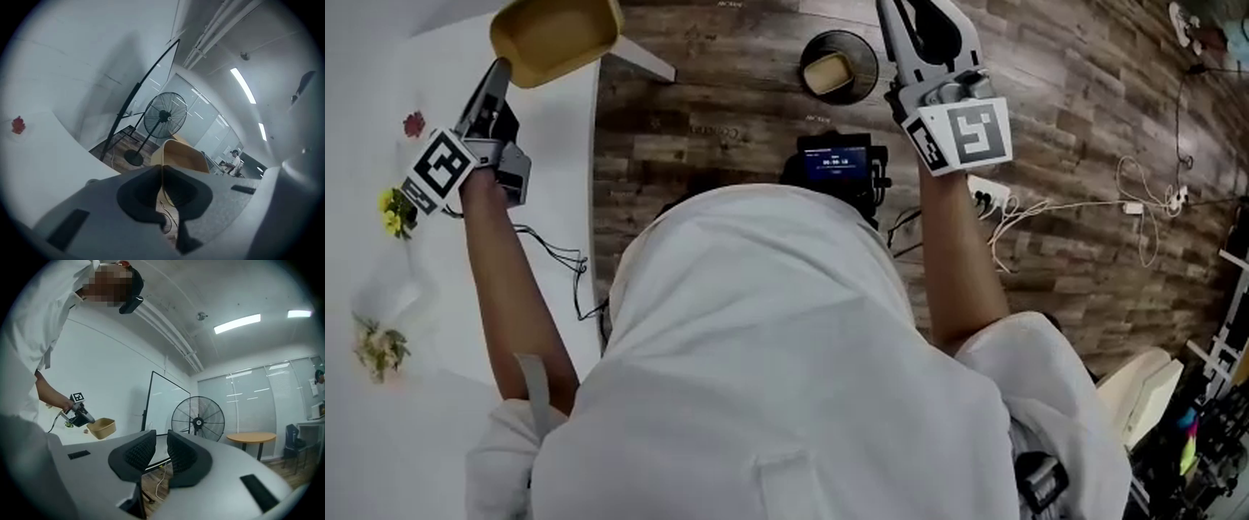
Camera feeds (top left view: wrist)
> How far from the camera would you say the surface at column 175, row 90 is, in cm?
230.3 cm
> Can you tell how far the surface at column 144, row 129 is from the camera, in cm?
260.8 cm
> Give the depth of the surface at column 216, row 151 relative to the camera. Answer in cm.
308.5 cm
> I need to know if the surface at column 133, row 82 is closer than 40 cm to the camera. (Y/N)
N
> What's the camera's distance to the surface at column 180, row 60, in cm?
200.1 cm
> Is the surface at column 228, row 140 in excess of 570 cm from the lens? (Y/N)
N
